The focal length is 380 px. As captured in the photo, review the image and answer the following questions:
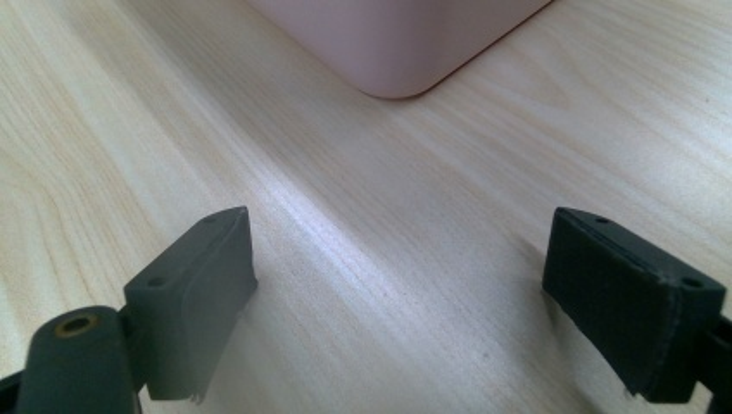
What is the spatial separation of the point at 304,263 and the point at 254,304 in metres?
0.017

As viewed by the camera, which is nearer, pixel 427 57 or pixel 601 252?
pixel 601 252

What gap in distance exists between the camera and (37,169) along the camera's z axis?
12.1 centimetres

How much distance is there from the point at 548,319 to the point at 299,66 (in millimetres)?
122

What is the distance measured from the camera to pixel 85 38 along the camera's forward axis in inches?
6.03

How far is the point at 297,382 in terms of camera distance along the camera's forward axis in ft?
0.300

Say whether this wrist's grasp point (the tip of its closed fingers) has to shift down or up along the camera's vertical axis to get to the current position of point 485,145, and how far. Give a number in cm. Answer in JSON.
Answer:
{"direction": "up", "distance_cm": 2.7}

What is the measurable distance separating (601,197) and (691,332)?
65 mm

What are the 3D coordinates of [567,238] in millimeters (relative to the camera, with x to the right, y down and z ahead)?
(44, 7, 82)

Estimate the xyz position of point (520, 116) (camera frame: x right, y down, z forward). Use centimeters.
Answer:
(5.5, -3.2, 13.2)

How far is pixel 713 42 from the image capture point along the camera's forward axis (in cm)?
14.9

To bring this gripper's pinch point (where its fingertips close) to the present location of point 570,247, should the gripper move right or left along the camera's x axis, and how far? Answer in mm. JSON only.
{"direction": "right", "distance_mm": 36}

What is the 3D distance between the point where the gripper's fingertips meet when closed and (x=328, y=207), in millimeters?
21

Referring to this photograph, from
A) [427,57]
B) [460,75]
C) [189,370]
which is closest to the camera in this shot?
[189,370]

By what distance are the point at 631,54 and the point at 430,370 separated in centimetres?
14.5

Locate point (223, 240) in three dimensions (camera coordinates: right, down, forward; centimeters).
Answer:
(-2.8, 0.7, 7.5)

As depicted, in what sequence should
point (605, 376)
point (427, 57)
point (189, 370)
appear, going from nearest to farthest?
point (189, 370)
point (605, 376)
point (427, 57)

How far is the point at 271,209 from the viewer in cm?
11.5

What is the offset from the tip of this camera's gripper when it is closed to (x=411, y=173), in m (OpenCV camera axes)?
(0.006, -0.017, 0.009)

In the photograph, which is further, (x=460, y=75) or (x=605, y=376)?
(x=460, y=75)

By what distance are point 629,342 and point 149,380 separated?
0.083 m

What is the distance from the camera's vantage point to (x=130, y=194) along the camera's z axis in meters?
0.117

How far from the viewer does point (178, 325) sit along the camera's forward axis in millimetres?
60

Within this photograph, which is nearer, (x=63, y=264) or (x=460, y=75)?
(x=63, y=264)

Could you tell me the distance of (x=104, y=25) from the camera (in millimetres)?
158

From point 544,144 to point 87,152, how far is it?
6.05 inches

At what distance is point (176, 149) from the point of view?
0.126m
